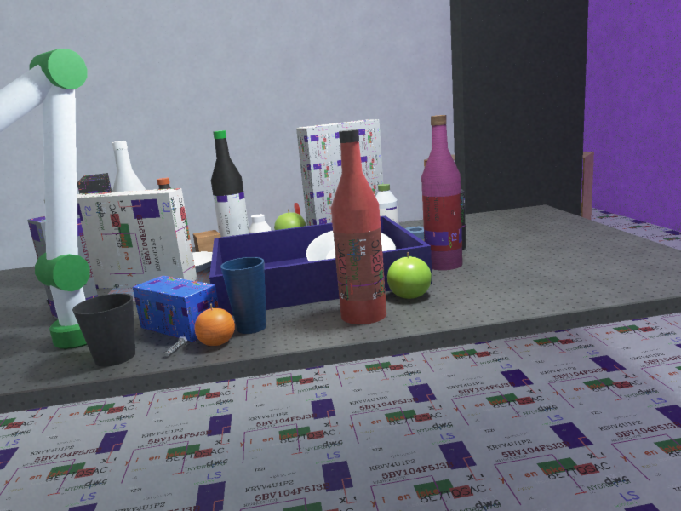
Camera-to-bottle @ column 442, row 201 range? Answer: Depth: 103.2cm.
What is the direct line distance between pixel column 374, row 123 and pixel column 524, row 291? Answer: They're about 60.8cm apart.
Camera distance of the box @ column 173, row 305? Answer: 84.4cm or so.
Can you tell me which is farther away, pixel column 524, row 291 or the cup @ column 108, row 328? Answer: It's pixel column 524, row 291.
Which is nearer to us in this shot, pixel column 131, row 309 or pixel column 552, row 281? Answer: It's pixel column 131, row 309.
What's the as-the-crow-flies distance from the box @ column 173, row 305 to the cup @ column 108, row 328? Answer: Just about 10.8cm.
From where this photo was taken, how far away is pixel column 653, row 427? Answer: 156.6cm.
